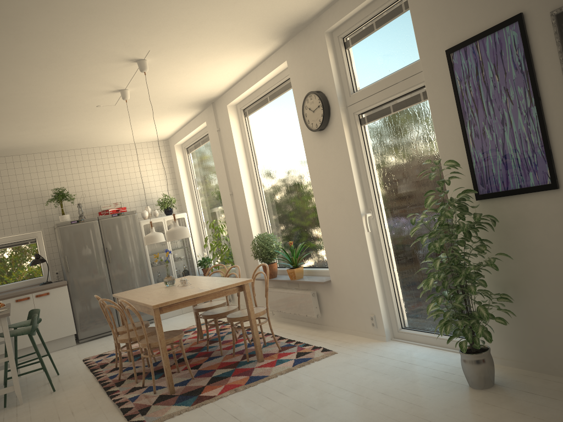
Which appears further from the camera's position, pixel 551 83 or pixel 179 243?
pixel 179 243

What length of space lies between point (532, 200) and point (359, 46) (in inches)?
77.0

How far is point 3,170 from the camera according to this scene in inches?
282

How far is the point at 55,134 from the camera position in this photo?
6535mm

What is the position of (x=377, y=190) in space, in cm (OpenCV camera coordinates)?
(83, -14, 417)

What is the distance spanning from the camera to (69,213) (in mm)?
7541

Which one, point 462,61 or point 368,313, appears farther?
point 368,313

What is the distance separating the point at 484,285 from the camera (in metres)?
2.80

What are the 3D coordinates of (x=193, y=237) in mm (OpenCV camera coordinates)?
(-1486, 509, 8210)

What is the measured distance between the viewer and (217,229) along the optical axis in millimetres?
7646

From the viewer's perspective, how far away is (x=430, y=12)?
10.7 feet

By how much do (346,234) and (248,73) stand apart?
228cm

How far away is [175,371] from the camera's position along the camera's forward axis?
4561 mm

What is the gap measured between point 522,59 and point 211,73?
3.35 m

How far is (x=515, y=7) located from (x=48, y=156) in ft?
22.4

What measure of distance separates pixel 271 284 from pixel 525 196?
142 inches

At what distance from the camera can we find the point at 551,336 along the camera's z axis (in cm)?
289

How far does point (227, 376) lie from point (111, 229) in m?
3.98

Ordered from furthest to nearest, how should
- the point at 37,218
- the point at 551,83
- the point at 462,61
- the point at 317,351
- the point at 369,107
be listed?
the point at 37,218
the point at 317,351
the point at 369,107
the point at 462,61
the point at 551,83

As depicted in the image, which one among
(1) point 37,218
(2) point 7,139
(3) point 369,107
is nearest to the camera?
(3) point 369,107

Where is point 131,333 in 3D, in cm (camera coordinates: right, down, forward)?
(-146, 122, 473)

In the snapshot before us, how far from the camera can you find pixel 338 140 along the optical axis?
434cm

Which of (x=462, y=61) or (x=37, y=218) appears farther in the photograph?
(x=37, y=218)
